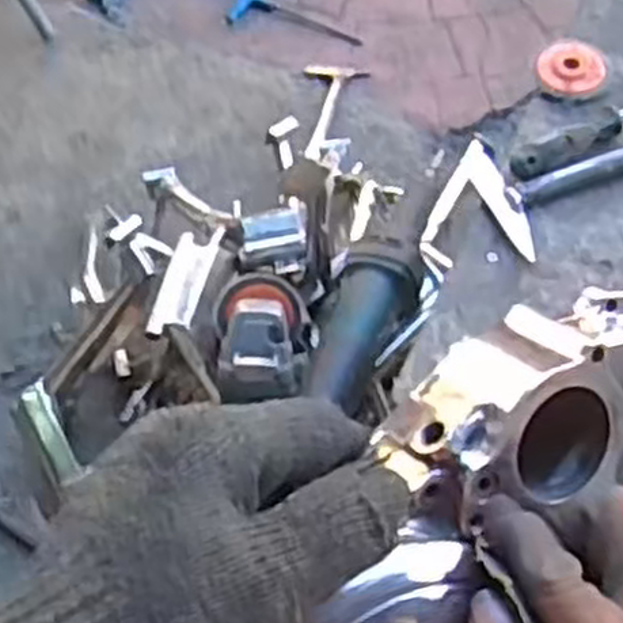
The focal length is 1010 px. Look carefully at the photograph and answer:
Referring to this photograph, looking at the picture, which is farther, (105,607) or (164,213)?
(164,213)

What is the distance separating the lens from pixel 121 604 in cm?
32.0

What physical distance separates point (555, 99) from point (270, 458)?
655 mm

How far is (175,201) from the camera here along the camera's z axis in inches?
48.74

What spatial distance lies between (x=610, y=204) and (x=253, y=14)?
2.943ft

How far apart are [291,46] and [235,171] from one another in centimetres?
26.2

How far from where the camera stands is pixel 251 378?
3.091 ft

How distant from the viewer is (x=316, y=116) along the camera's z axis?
4.547 ft

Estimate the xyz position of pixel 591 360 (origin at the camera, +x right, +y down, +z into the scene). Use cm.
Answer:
(10.5, 1.8, 37.4)

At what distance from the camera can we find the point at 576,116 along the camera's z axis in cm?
87.8

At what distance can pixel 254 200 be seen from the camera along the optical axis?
4.428 ft

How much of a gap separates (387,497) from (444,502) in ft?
0.103

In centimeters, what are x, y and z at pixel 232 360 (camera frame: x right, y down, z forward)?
(-6.9, 4.3, 94.3)

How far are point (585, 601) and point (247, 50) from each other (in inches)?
50.97

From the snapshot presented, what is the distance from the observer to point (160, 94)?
1482 mm

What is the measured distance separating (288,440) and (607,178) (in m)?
0.575

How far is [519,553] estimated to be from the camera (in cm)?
35.6

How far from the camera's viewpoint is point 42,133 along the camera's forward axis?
1463 mm

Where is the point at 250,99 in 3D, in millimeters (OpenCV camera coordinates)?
(-86, -304, 1449)
